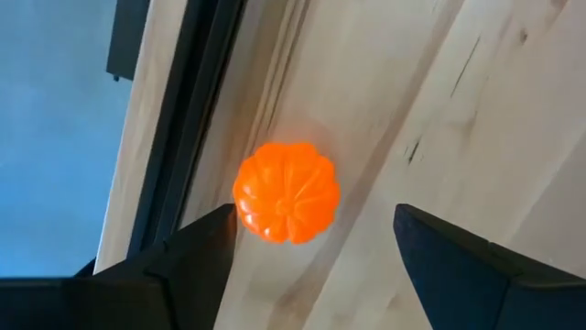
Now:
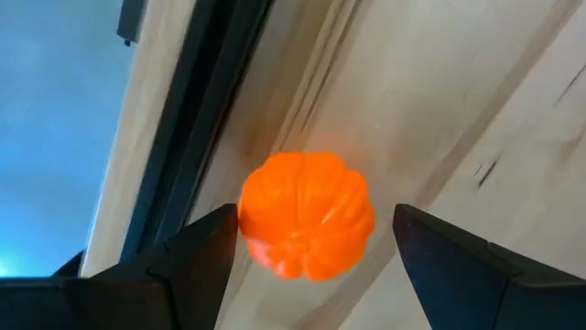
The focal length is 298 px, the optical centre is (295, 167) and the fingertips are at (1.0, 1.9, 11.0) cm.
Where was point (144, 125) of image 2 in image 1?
[143, 135]
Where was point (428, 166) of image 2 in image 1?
[368, 149]
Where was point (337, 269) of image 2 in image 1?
[315, 229]
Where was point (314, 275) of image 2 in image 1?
[296, 237]
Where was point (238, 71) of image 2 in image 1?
[217, 74]
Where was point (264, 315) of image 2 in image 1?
[253, 293]
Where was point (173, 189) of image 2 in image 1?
[170, 183]
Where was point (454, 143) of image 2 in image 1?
[385, 128]
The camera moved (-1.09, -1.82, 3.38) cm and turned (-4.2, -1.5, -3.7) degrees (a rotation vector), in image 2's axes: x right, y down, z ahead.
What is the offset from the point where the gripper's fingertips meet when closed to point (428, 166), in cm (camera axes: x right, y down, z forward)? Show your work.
Match in image 1: (368, 149)
Lens distortion: small
Without the rotation = (368, 149) rotated by (4.2, 1.5, 3.7) degrees = (379, 132)
Shift in x = 379 - 428 = -49 px
Pixels from centre = 379 - 295 = 84 px
Depth = (focal length * move right - pixels from centre * move ahead) / shift = (298 * (-1.09) - 84 * 3.38) / (-49) = (-324.82 - 283.92) / (-49) = -608.74 / (-49) = 12.4 cm
Right of the camera = (x - centre x) * depth / focal length = (428 - 295) * 12.4 / 298 = 5.5 cm
Down from the camera = (y - centre y) * depth / focal length = (166 - 167) * 12.4 / 298 = 0.0 cm
From the fingertips = (right, down, depth) - fingertips = (5.5, 0.0, 12.4) - (1.0, 1.9, 11.0) = (4.5, -1.9, 1.4) cm
Would the fingertips close on that exact spot? no
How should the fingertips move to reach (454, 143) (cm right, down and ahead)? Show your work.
Match in image 1: (385, 128)
Lens distortion: small
Without the rotation = (385, 128) rotated by (4.2, 1.5, 3.7) degrees = (398, 111)
Shift in x = 398 - 454 = -56 px
Pixels from centre = 398 - 295 = 103 px
Depth = (focal length * move right - pixels from centre * move ahead) / shift = (298 * (-1.09) - 103 * 3.38) / (-56) = (-324.82 - 348.14) / (-56) = -672.96 / (-56) = 12.0 cm
Right of the camera = (x - centre x) * depth / focal length = (454 - 295) * 12.0 / 298 = 6.4 cm
Down from the camera = (y - centre y) * depth / focal length = (143 - 167) * 12.0 / 298 = -1.0 cm
From the fingertips = (right, down, depth) - fingertips = (6.4, -1.0, 12.0) - (1.0, 1.9, 11.0) = (5.4, -2.9, 1.0) cm
Would the fingertips close on that exact spot? no
